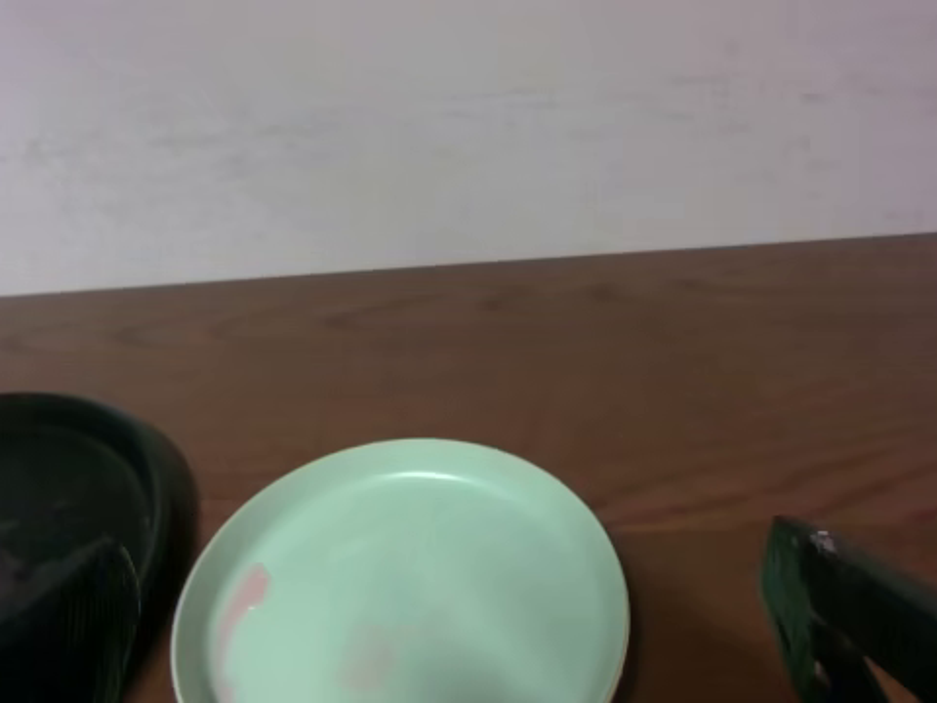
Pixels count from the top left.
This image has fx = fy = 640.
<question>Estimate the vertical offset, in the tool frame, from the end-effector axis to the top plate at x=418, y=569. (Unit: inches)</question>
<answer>5.8 inches down</answer>
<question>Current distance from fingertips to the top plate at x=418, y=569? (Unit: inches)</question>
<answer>roughly 8.5 inches</answer>
